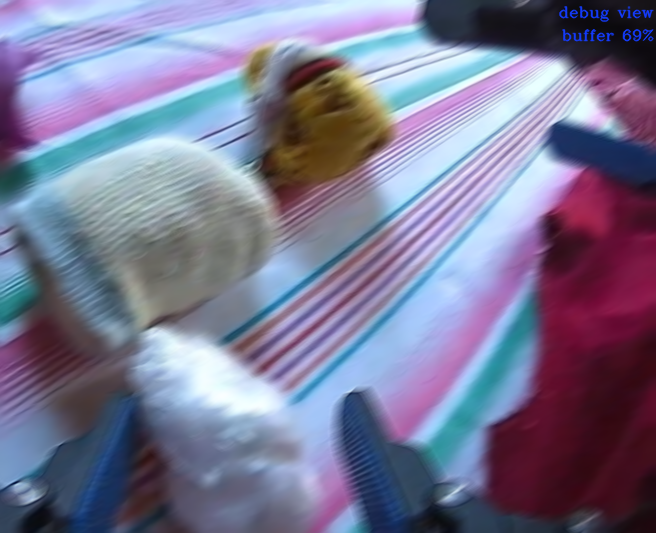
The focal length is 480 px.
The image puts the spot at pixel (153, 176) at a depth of 5.0 in.
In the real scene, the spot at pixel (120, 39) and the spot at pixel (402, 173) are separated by 6.3 in, point to point.
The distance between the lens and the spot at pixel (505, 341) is 8.5 in.
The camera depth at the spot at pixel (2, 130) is 5.5 in.
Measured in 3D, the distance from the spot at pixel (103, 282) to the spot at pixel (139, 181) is 1.2 in.
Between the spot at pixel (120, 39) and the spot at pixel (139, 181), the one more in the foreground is the spot at pixel (139, 181).
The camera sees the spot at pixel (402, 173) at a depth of 9.5 in.
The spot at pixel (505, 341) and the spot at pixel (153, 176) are 6.8 in apart.
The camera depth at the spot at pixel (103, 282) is 4.4 in.
